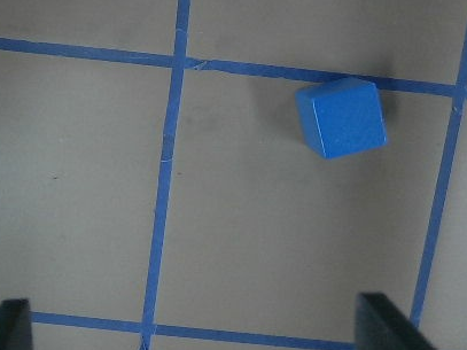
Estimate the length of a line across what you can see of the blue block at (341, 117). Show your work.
Physical span ≈ 5.6 cm
Opposite edges: (333, 82), (350, 152)
Span in the image = √((350 - 333)² + (152 - 82)²) = 72 px
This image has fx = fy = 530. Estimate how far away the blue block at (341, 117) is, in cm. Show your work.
Distance = focal length · physical span / span in the image = 530 · 5.6 / 72 = 41.2 cm
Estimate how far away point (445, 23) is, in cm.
43.4
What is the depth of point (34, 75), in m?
0.440
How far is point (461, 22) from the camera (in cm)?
43.4
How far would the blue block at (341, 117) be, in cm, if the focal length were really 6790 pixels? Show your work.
Distance = focal length · physical span / span in the image = 6790 · 5.6 / 72 = 528.1 cm
